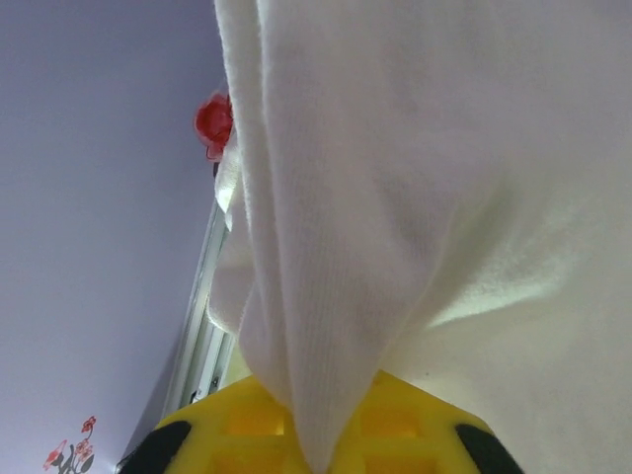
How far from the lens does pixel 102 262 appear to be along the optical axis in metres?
0.24

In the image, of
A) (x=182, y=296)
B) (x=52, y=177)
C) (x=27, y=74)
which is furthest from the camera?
(x=182, y=296)

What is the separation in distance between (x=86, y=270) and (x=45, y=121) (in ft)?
0.30

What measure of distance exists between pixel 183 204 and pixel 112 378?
14.3 centimetres

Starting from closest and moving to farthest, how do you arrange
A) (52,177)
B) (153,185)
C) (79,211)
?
(52,177) → (79,211) → (153,185)

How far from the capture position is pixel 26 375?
0.22 metres

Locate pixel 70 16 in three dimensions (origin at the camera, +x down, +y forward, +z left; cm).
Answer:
(-10.0, 17.4, 11.1)

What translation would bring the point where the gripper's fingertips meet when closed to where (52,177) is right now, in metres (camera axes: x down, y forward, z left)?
(-0.060, 0.097, 0.133)

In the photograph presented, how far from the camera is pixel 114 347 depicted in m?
0.28

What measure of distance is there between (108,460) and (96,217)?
233mm

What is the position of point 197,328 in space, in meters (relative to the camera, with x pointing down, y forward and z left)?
(0.083, 0.351, 0.108)

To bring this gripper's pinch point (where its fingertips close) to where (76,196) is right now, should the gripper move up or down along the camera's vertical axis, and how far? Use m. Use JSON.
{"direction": "up", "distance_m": 0.052}

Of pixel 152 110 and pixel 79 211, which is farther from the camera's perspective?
pixel 152 110

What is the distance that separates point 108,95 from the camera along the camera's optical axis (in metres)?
0.20

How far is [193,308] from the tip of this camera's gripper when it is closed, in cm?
28.5

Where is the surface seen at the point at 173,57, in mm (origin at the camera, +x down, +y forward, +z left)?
(-110, 238, 88)

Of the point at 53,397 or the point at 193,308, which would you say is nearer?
the point at 53,397

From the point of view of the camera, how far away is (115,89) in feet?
0.68

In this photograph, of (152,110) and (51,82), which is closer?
(51,82)

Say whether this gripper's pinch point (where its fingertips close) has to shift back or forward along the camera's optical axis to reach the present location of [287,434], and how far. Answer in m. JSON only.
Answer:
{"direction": "back", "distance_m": 0.035}

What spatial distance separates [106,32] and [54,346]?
0.593 ft

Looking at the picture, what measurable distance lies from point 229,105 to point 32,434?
0.850ft

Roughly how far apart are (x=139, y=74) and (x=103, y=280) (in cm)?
13.0

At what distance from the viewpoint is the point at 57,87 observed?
0.18m

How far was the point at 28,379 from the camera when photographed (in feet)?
0.73

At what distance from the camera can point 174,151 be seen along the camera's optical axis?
10.60 inches

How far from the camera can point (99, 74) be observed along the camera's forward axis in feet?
0.64
